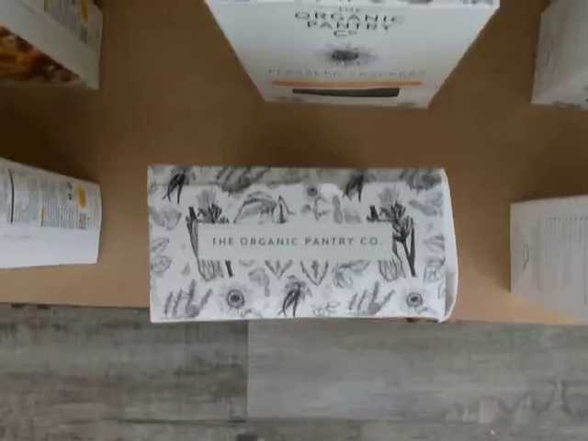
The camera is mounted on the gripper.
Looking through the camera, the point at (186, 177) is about 22.2 centimetres away.
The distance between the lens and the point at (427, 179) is 21.0 centimetres.
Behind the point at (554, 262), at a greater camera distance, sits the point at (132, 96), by 9.3 centimetres.
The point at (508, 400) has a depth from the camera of 46.4 centimetres.
